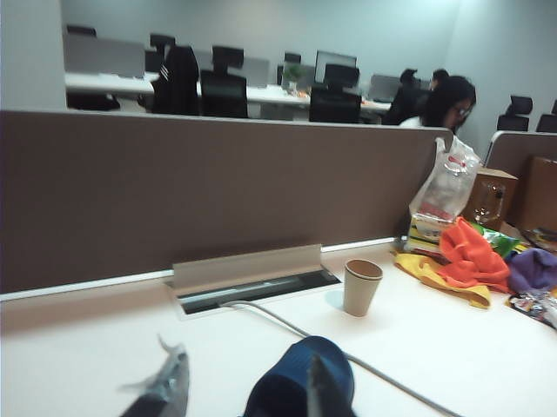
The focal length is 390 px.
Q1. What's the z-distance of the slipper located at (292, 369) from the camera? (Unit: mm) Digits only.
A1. 503

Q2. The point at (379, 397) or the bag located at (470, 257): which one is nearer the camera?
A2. point at (379, 397)

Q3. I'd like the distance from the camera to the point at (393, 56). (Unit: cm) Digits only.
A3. 458.6

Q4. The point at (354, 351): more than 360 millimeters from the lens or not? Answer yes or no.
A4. yes

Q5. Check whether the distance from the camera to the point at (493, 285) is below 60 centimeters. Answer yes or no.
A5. no

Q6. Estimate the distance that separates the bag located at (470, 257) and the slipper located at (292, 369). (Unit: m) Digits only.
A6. 0.670

